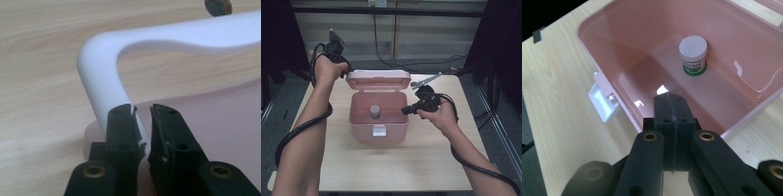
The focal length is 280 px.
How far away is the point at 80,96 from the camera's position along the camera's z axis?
34.3cm

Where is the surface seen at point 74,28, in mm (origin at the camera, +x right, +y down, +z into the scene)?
(-74, -91, 366)

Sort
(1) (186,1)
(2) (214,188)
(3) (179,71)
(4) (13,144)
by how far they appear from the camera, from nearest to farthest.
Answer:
(2) (214,188) → (4) (13,144) → (3) (179,71) → (1) (186,1)

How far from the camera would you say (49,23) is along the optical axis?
0.36 m

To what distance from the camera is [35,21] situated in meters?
0.35

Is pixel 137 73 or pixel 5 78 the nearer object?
pixel 5 78

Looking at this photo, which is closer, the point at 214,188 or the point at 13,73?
the point at 214,188

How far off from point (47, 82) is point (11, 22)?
0.09 meters

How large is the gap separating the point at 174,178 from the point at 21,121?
0.894 ft

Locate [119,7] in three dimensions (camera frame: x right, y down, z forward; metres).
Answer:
(-0.016, -0.127, 0.396)

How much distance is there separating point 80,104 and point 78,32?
9.7cm

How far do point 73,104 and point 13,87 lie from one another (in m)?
0.07

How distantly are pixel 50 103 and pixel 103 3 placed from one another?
0.16 metres

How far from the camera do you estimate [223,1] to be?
1.534 ft

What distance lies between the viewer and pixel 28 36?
345 mm

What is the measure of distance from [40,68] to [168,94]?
6.70 inches

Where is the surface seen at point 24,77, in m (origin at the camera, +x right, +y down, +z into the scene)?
(-0.127, -0.025, 0.329)

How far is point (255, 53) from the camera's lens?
445mm

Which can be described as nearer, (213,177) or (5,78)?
(213,177)

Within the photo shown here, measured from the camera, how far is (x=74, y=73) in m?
0.35

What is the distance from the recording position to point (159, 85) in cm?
38.0

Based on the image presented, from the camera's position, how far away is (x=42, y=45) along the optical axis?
347mm

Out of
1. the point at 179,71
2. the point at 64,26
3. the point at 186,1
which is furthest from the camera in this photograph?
the point at 186,1
